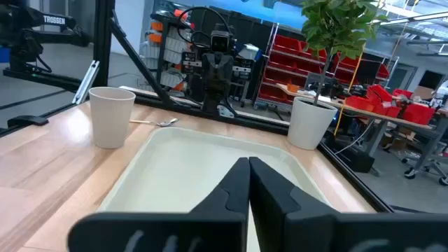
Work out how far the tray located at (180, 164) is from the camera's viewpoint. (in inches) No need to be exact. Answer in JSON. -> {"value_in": 17}
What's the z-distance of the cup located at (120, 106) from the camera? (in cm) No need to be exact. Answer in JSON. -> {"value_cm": 40}
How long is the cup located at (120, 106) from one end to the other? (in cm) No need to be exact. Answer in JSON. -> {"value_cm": 12}
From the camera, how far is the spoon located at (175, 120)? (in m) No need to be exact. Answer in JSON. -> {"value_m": 0.64}
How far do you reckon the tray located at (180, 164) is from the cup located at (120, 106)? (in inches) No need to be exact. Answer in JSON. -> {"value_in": 6}
